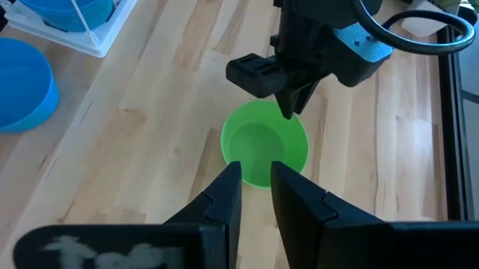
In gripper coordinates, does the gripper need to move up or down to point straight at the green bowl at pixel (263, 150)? down
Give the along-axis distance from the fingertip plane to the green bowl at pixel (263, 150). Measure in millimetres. approx. 231 mm
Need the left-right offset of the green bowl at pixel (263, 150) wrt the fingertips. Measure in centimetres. right: 2.6 cm
